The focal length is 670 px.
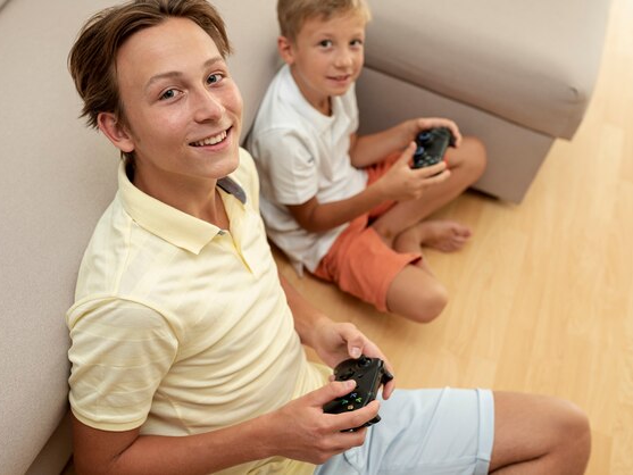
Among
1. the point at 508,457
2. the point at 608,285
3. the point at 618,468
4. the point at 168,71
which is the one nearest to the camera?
the point at 168,71

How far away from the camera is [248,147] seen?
1444 mm

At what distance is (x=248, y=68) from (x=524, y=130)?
0.69m

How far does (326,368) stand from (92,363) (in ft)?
1.53

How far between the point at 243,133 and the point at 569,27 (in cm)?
81

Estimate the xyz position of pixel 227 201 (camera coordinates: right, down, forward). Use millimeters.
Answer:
(-130, -53, 990)

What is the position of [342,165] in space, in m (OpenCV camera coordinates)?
(0.06, -0.17, 1.55)

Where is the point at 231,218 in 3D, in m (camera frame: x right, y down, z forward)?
(-0.12, -0.03, 0.97)

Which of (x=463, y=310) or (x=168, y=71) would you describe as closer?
(x=168, y=71)

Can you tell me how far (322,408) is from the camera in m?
0.87

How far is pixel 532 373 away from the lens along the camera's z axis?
59.1 inches

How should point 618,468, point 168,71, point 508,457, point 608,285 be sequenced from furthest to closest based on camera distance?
point 608,285 → point 618,468 → point 508,457 → point 168,71

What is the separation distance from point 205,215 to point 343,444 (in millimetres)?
366

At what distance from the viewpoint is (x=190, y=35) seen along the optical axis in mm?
835

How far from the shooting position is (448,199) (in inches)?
66.1

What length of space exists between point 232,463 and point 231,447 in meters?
0.03

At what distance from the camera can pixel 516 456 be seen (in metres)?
1.07

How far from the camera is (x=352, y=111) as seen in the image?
1.52 metres

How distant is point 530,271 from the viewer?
66.4 inches

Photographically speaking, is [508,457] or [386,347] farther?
[386,347]

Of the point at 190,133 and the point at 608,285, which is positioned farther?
the point at 608,285

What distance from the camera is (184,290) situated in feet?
2.73

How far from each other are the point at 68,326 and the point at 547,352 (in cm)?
109
